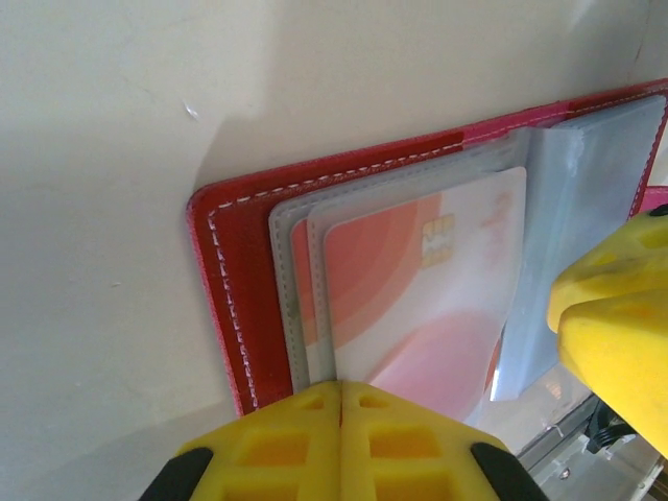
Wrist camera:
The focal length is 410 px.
(1) how far between pixel <16, 117> and pixel <652, 54>
A. 163 millimeters B. 551 millimeters C. 88 millimeters D. 299 millimeters
Solution: A.
(2) Report the point-to-point distance between pixel <58, 448> and the chip seen at <437, 240>.
A. 139 millimeters B. 81 millimeters
Solution: B.
(3) Camera distance of pixel <58, 448>?
A. 69 millimeters B. 31 millimeters
Solution: A.
(4) Between pixel <634, 23> and pixel <630, 113>, how far is it?
A. 43 millimeters B. 76 millimeters C. 24 millimeters
Solution: C.
(5) In this picture, how far from the camera is pixel <630, 113>?
A. 116 millimeters B. 233 millimeters
Solution: A.
